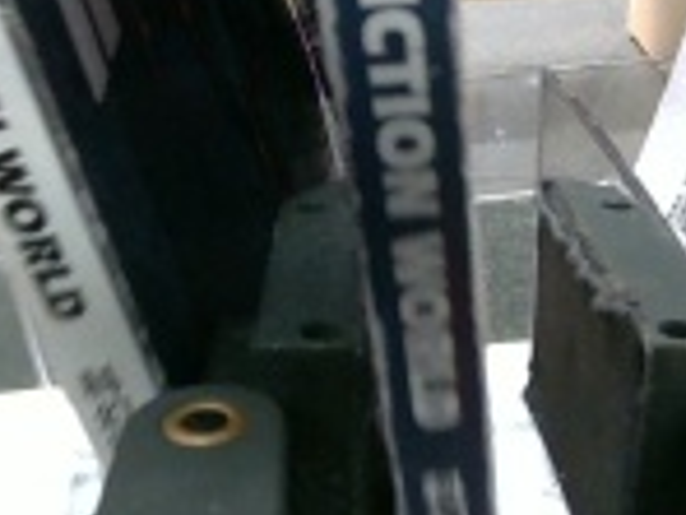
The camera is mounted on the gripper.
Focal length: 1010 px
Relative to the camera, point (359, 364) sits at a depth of 75 mm.
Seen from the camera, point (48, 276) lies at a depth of 68 mm.
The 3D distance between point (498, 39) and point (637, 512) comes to 2072 mm.
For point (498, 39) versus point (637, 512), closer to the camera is point (637, 512).
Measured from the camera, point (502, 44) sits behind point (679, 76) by 1791 mm.
